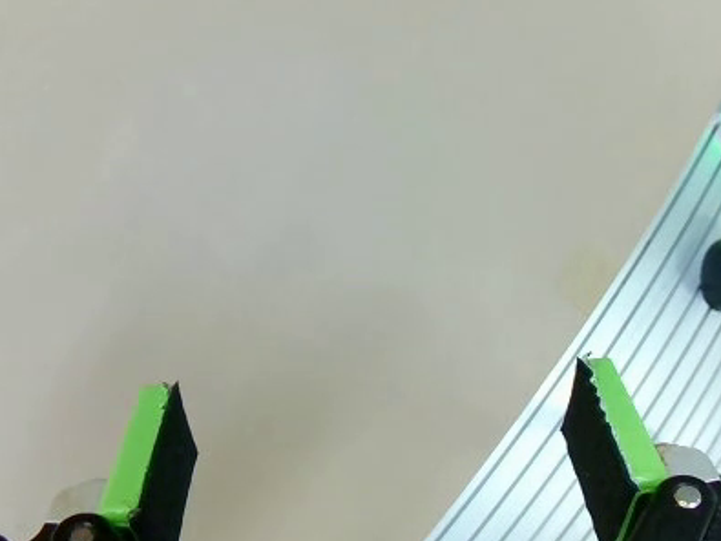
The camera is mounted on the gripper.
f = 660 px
Along the camera's optical axis, how much farther is pixel [641, 315] than pixel [365, 227]? Tell me briefly.
Just about 0.239 meters.
Pixel [320, 490]: less than 0.58 meters from camera?
Yes
I need to know if pixel [303, 530] is closer than 0.2 meters to the camera.
No
Which one is deeper in the image, pixel [198, 123] or pixel [548, 117]? Tell me briefly.
It's pixel [548, 117].
Checking: how far is pixel [641, 315] from pixel [320, 490]? Tell me briefly.
approx 0.403 meters
Can you tell if pixel [628, 161] is more than 0.22 meters away from the camera?
Yes
How far is pixel [628, 161] from pixel [365, 227]? Tell me briefly.
Estimated: 0.208 meters.
